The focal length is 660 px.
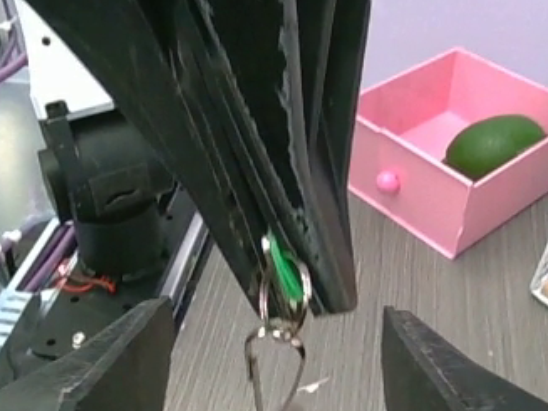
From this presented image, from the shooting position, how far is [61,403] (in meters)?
0.086

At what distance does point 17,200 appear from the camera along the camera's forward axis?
0.575m

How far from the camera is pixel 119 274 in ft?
1.563

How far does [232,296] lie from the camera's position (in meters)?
0.487

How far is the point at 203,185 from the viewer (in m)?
0.127

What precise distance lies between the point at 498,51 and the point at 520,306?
0.283 m

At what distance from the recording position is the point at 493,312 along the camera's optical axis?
0.468m

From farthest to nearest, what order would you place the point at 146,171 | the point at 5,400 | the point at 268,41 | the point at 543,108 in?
1. the point at 543,108
2. the point at 146,171
3. the point at 268,41
4. the point at 5,400

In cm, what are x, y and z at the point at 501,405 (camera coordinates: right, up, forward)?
(3.1, -2.7, 8.6)

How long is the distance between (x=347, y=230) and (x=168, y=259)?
1.203ft

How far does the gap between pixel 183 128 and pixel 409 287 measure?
1.294 feet

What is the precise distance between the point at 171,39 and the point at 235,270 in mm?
50

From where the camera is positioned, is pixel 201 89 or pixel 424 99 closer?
pixel 201 89

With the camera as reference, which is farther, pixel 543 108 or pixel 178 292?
pixel 543 108

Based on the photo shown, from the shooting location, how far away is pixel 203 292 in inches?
19.30

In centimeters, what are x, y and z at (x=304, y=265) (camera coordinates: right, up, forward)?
(0.6, -1.3, 13.5)

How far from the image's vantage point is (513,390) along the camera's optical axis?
9.3cm

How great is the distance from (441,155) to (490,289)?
0.551ft

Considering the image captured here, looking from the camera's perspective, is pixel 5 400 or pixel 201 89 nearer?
pixel 5 400

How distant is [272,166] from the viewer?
0.123 metres

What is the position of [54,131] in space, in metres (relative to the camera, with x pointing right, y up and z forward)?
(-0.127, 0.043, 0.386)

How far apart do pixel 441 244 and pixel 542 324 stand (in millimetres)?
98

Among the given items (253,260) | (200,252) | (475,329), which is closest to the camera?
(253,260)
